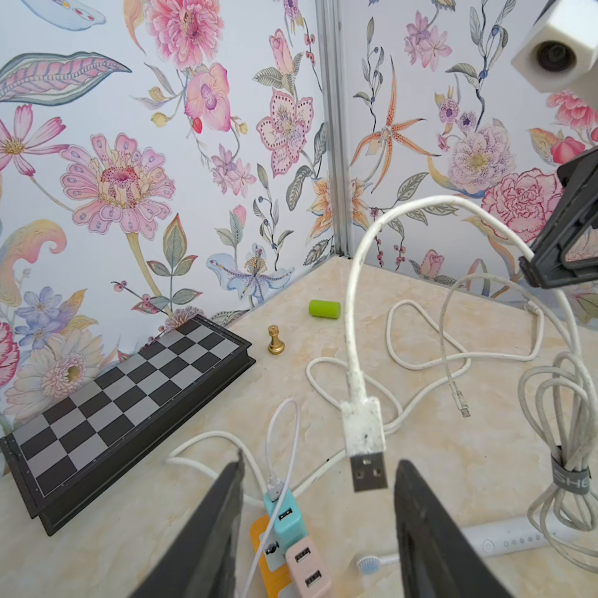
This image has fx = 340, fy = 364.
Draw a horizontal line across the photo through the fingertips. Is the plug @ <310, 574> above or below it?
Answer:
Below.
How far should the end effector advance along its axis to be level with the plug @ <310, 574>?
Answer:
Around 7.7 cm.
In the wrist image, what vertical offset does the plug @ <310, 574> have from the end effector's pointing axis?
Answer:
Down by 21.4 cm.
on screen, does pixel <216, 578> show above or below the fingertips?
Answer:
Below.
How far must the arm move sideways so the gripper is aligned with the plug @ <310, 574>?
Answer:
Left by 0.8 cm.
